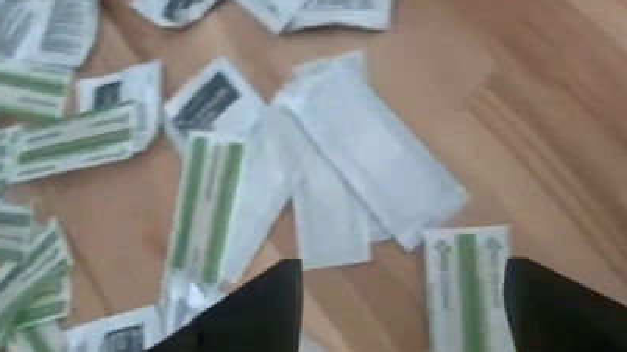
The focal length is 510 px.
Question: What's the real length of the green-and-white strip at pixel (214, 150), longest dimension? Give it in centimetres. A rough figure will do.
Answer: 7

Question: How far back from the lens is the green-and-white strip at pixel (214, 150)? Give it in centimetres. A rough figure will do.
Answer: 25

